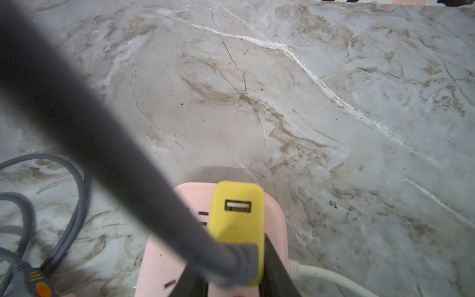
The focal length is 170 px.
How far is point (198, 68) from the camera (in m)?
0.221
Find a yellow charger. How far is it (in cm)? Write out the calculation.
Location: (245, 228)
Edges: (209, 233), (264, 234)
Apparent size = sqrt((264 - 209)**2 + (234 - 233)**2) = 55 px
Physical size ~ 2.3 cm
Depth = focal length * physical size / apparent size = 170 * 2.3 / 55 = 7.1 cm
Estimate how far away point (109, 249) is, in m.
0.140
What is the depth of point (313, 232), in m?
0.143
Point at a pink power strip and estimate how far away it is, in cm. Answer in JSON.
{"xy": [162, 268], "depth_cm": 10.6}
